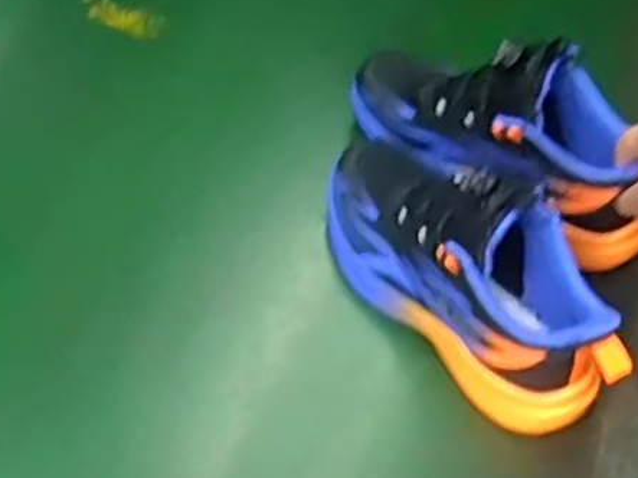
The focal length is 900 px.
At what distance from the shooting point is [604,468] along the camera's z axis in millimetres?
559

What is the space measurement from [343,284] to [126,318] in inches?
6.07

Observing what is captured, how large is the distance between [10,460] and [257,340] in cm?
17.5

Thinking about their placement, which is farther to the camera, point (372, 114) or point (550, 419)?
point (372, 114)

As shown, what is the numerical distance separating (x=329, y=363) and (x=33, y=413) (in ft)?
0.643

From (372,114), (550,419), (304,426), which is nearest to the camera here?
(550,419)

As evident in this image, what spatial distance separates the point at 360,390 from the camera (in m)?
0.616

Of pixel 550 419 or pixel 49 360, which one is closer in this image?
pixel 550 419

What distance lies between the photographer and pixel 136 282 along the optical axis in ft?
2.153

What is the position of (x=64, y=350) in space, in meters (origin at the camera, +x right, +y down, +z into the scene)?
(-0.173, 0.076, 0.629)

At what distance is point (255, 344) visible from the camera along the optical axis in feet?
2.105

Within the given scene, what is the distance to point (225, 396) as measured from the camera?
2.046 feet

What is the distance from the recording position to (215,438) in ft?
1.989

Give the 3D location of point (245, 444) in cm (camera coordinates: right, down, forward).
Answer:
(-4.8, 13.6, 60.2)

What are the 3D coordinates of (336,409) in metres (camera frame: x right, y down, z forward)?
(0.012, 0.116, 0.612)

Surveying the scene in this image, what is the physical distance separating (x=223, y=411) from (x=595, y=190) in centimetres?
29.0

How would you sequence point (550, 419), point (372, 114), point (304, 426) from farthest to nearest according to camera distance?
point (372, 114) > point (304, 426) > point (550, 419)

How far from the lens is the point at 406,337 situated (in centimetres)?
62.6

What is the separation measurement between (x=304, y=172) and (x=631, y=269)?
9.96 inches

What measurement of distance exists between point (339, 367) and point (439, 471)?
10.1 cm

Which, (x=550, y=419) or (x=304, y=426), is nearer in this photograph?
(x=550, y=419)

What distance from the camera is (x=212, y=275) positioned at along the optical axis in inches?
26.10

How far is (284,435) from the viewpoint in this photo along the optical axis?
0.606 meters
